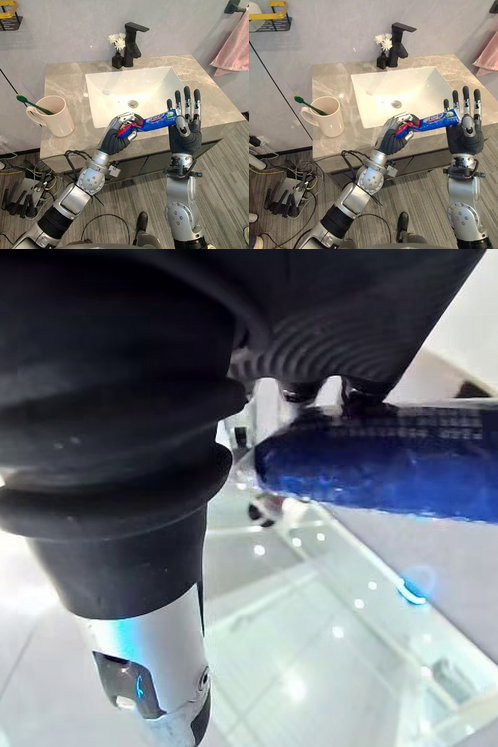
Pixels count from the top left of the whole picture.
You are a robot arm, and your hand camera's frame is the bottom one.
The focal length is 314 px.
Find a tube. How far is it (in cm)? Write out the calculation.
Pixel: (440, 468)
Edge pixels: (434, 403), (434, 517)
Size in pixels = 517 - 403 = 114 px
Real size ≈ 2.9 cm
Distance = focal length * real size / size in pixels = 314 * 2.9 / 114 = 8.0 cm
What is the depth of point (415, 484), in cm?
7.6
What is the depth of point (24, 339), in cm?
3.4
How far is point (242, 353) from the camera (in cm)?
6.2
